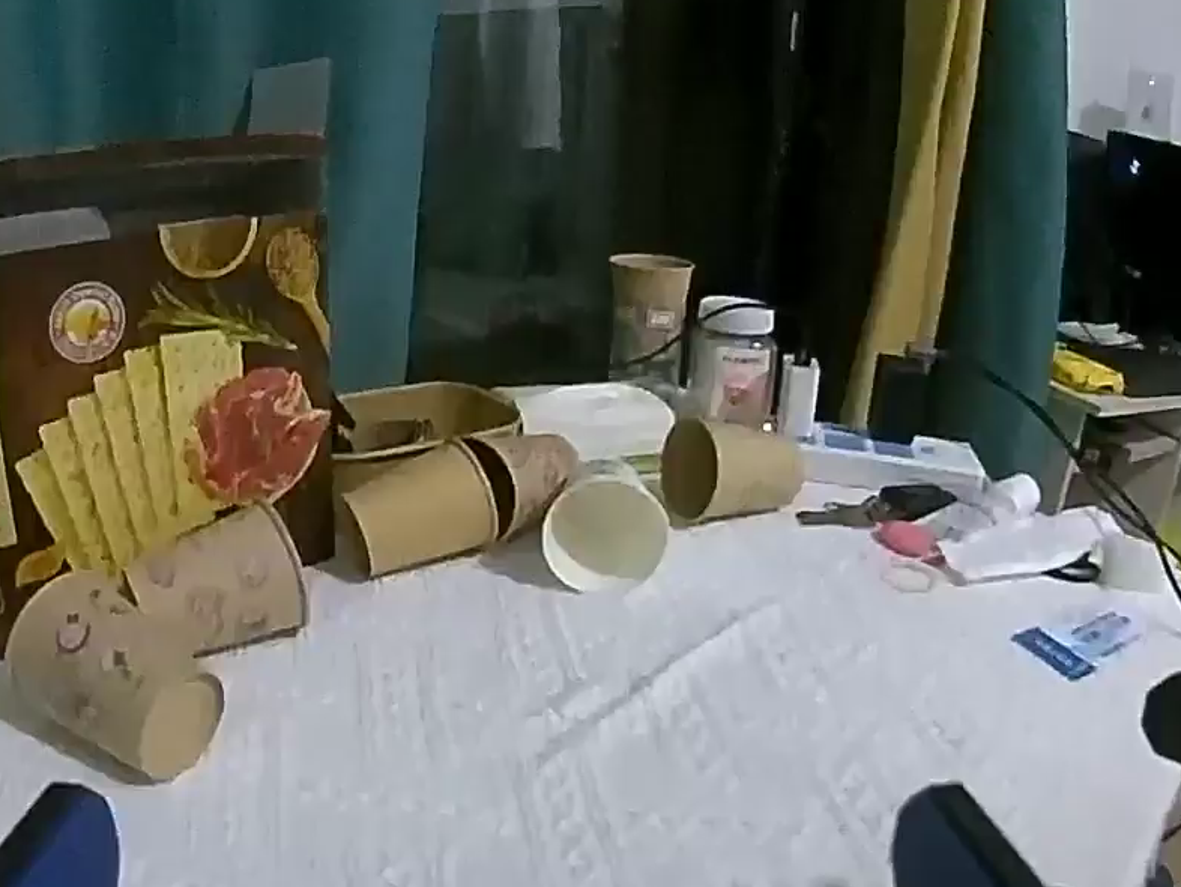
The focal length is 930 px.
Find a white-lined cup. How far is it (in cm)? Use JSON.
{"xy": [601, 529], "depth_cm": 54.9}
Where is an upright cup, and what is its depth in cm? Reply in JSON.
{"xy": [651, 310], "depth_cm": 78.9}
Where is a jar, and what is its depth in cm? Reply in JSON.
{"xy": [735, 358], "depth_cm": 76.8}
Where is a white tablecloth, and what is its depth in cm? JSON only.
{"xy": [513, 823], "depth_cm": 37.5}
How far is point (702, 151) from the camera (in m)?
1.278
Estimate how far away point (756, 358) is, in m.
0.766
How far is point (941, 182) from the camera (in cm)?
105.5
